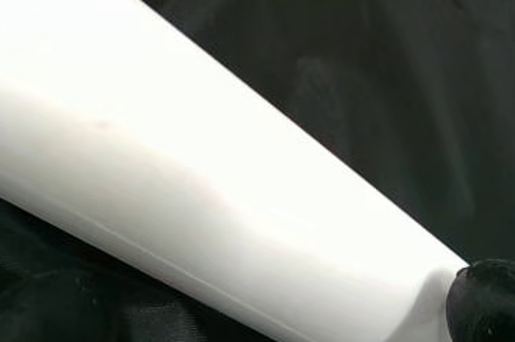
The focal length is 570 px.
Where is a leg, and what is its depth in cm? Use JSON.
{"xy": [132, 160], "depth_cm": 8.3}
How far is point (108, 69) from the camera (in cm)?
8.0
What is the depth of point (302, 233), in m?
0.096
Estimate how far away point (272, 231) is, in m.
0.094
